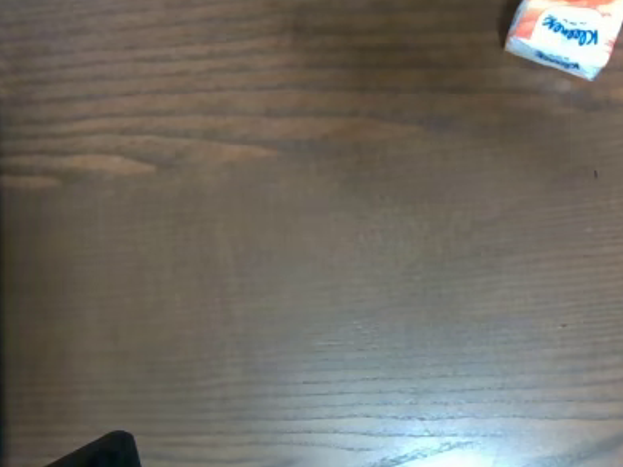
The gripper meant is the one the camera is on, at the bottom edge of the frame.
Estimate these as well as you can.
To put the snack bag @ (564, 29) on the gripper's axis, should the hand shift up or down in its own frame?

up

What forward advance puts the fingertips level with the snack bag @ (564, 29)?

226mm

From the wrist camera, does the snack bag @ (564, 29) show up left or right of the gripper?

right

